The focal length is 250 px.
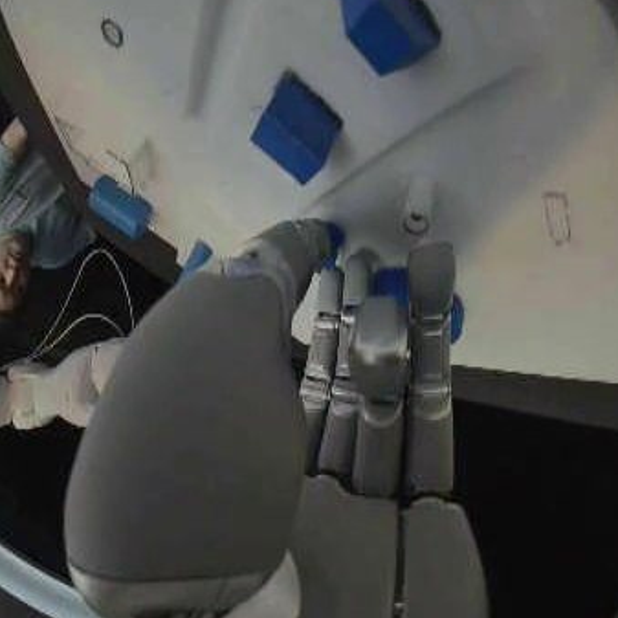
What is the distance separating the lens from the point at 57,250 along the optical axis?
2.242 ft

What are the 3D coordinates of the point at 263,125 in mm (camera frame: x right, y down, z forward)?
(-12, -42, 63)

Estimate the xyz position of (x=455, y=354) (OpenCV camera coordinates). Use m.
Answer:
(0.114, 0.026, 0.174)

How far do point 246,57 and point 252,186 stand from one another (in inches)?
2.49

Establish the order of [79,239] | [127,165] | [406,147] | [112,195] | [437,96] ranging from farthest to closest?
1. [79,239]
2. [112,195]
3. [127,165]
4. [406,147]
5. [437,96]

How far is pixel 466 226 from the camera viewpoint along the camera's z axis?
0.089m

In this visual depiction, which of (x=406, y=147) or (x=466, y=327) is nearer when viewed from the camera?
(x=406, y=147)

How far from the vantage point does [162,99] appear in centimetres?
8.6

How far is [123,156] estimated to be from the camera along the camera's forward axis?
11.6 centimetres

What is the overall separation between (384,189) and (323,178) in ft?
0.081

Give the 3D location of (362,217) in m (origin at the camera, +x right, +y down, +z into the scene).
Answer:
(0.025, -0.034, 0.113)

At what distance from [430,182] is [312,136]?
0.148 feet

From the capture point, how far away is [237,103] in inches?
3.21

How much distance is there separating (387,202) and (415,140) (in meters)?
0.028

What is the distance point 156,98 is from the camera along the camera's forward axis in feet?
0.281

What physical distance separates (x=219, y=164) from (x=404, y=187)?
3.63 inches

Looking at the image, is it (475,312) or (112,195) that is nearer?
(475,312)

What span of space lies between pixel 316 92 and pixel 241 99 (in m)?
0.032

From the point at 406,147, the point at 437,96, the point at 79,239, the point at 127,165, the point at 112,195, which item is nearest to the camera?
the point at 437,96

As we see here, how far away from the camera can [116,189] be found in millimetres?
178

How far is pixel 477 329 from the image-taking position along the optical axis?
5.28 inches

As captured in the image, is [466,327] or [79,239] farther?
[79,239]

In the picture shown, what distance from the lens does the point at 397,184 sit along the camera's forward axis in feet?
0.297
